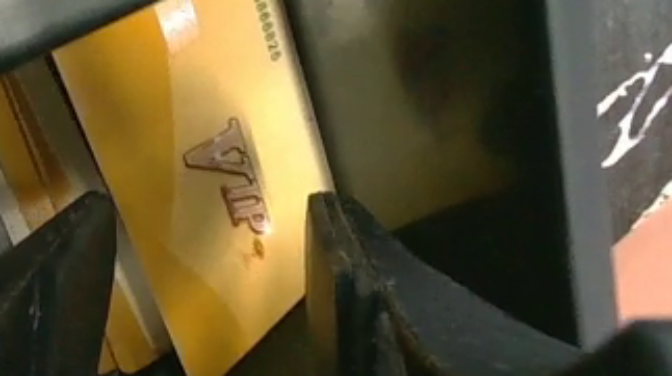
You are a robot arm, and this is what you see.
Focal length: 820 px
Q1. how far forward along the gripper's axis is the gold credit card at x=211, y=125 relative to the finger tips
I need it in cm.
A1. 2

